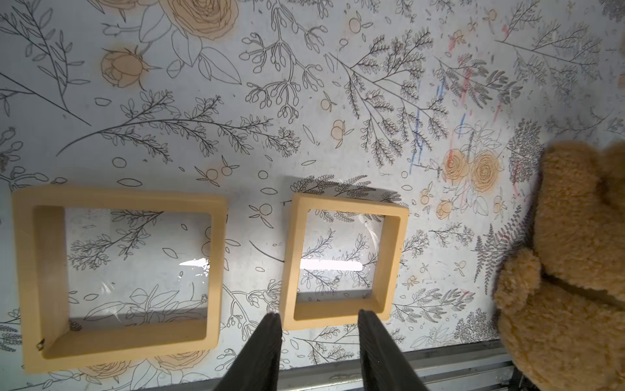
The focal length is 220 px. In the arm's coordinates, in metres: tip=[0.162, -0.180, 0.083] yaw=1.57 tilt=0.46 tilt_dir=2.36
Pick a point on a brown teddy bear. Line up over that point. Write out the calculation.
Brown teddy bear: pixel (575, 253)
Going straight down, the gripper lands at: (287, 260)
Offset right in the picture ~ 0.269 m
Offset up in the picture ~ -0.017 m (as if seen from straight overhead; perspective puts the point's pixel above the landing spot)
Picture right, in the arm's axes = (cos(yaw), sin(yaw)) = (cos(1.57), sin(1.57)) = (0.001, 1.000)
Picture up, in the arm's axes = (-sin(yaw), cos(yaw)) = (-1.000, 0.001)
Move = offset right * picture right + offset up * picture up = 0.269 * (0.001, 1.000) + (-0.017) * (-1.000, 0.001) = (0.017, 0.269) m
Goal = tip + move = (0.162, -0.180) + (0.017, 0.269) = (0.179, 0.089) m
Length of the move = sqrt(0.017**2 + 0.269**2) = 0.270 m
Lined up already (within 0.02 m)? 0.270 >= 0.02, so no
